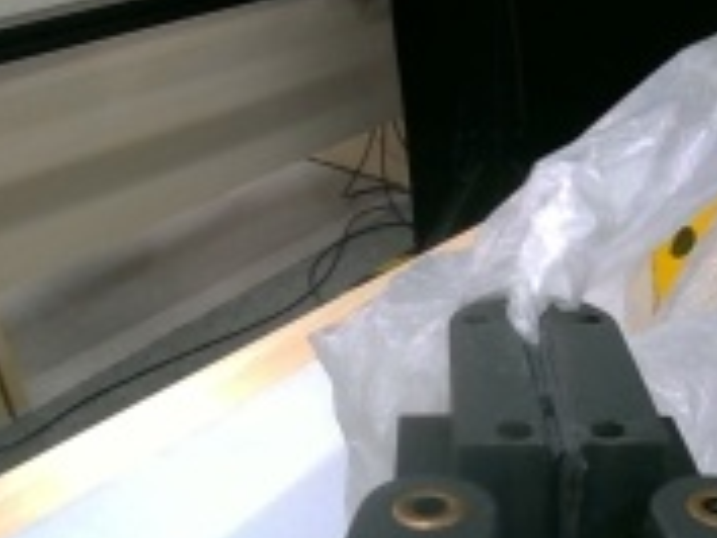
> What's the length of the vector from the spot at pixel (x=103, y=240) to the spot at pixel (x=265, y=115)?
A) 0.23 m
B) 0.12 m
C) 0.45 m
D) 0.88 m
C) 0.45 m
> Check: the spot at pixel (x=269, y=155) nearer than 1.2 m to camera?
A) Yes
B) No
B) No
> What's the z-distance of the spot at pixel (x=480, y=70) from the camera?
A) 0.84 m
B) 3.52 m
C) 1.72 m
C) 1.72 m
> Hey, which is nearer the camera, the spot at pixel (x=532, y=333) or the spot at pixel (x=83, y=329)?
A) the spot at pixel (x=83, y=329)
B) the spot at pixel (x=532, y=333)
B) the spot at pixel (x=532, y=333)
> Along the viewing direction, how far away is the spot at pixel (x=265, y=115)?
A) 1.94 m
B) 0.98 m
A) 1.94 m
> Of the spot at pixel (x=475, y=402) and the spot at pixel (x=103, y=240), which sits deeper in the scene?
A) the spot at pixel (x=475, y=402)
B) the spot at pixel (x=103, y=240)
B) the spot at pixel (x=103, y=240)
